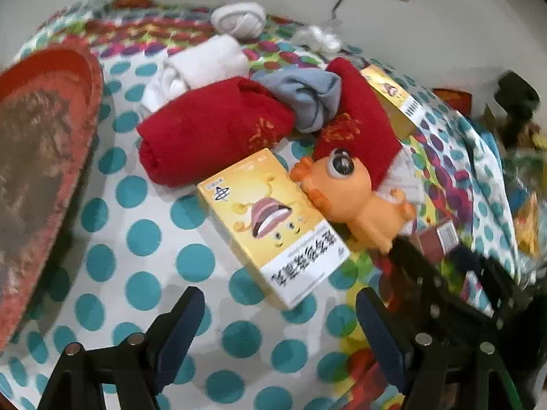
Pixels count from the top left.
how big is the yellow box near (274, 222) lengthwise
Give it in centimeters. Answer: 8.2
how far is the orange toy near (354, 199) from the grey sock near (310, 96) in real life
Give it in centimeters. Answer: 7.4
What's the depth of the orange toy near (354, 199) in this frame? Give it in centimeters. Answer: 13.7
